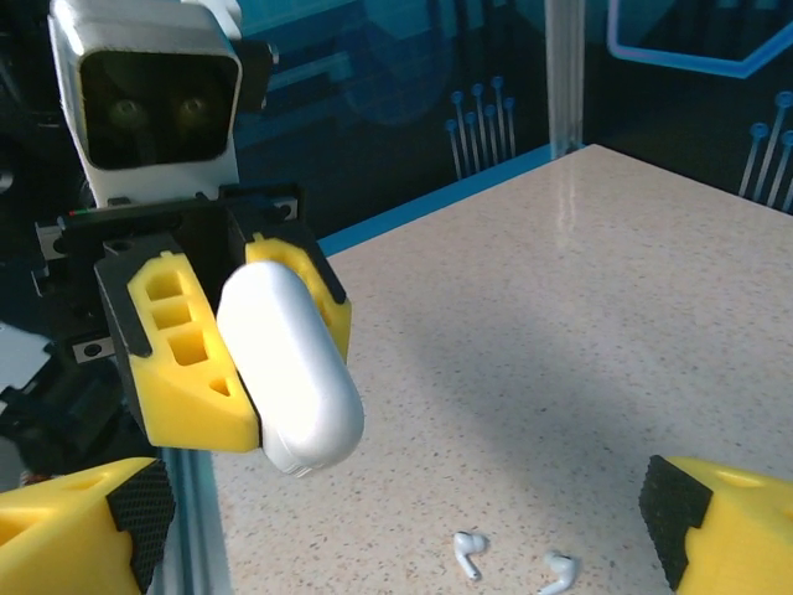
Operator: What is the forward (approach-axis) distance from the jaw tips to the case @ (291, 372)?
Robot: Counting only the direction the gripper points, the case @ (291, 372) is ahead of the jaw tips by 1.3 in.
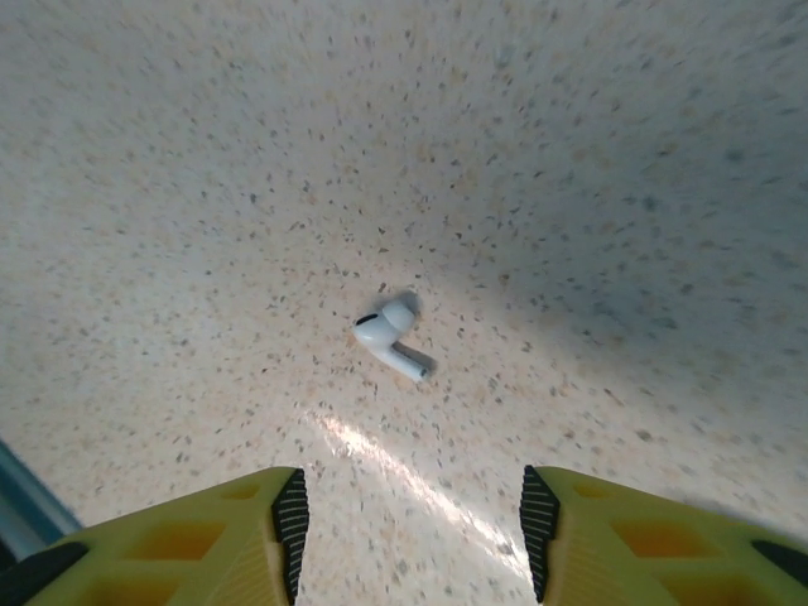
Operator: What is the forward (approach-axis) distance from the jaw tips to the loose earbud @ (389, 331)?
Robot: Counting only the direction the gripper points, the loose earbud @ (389, 331) is ahead of the jaw tips by 3.5 in.
